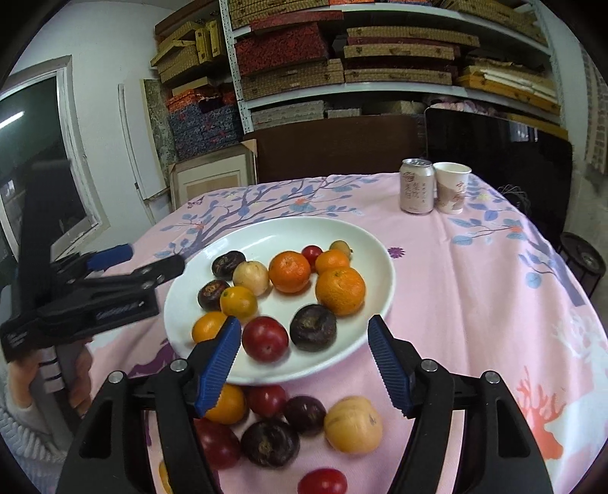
What is the depth value of the spot at pixel (x=409, y=128)? Use a full sentence.
Answer:
In this image, the depth of the spot at pixel (x=409, y=128) is roughly 90.0 centimetres.
Quick sanity check: the spot at pixel (x=464, y=135) more than 53 centimetres out from the camera?
Answer:
Yes
What's the distance from my viewpoint to the spot at pixel (x=282, y=289)? Use a full sentence.
Answer:
Seen from the camera, the spot at pixel (x=282, y=289) lies at a depth of 24.5 centimetres.
What distance is the spot at pixel (x=128, y=299) from the camera at? Use a full sentence.
Answer:
Seen from the camera, the spot at pixel (x=128, y=299) lies at a depth of 10.8 centimetres.
From the camera's viewpoint, is the spot at pixel (x=173, y=176) closer in than the spot at pixel (x=137, y=277)?
Answer:
No
Is the spot at pixel (x=219, y=143) nearer than 250 centimetres to the camera or not?
Answer:
Yes
How far apart are the spot at pixel (x=464, y=135) and the spot at pixel (x=173, y=176) in real space, point to point? Use a full sentence.
Answer:
Between the spot at pixel (x=464, y=135) and the spot at pixel (x=173, y=176), the distance is 165.3 centimetres.
